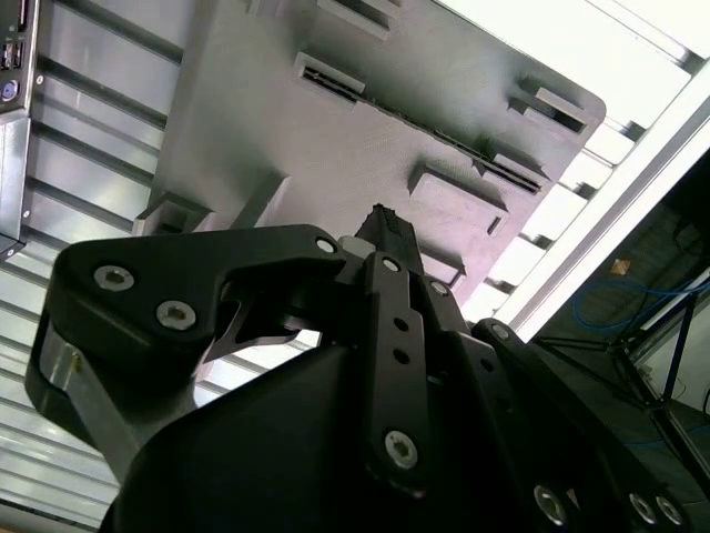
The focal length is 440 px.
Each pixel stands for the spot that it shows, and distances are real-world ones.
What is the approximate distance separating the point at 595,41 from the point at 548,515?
0.23m

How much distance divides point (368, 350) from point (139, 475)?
0.144ft

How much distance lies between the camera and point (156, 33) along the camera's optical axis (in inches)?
9.17

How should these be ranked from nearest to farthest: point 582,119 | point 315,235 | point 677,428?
point 315,235, point 582,119, point 677,428

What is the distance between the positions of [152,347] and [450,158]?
21.4 cm

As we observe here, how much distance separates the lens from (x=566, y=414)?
9.9 centimetres

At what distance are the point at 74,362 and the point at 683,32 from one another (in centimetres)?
28.5

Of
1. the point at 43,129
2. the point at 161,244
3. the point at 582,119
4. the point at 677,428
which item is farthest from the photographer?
the point at 677,428

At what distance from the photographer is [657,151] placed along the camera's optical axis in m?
0.25

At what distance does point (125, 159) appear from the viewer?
0.27 m

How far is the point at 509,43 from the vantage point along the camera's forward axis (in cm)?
22.1

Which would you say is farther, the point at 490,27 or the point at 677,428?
the point at 677,428

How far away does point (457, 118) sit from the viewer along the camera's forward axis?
0.24m

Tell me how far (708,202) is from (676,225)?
8.2 centimetres

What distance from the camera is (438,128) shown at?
0.24 m

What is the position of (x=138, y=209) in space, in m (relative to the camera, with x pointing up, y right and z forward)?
(0.035, -0.142, 0.289)

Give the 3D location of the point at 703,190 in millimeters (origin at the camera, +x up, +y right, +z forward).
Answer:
(171, 828, 1027)

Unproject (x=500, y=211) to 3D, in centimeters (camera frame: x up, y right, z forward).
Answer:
(3.0, 8.5, 25.3)

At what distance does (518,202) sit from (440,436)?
0.21 metres

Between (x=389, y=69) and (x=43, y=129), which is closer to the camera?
(x=389, y=69)

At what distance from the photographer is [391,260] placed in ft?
0.43

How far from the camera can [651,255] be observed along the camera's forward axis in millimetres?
1138

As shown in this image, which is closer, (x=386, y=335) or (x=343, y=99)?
(x=386, y=335)
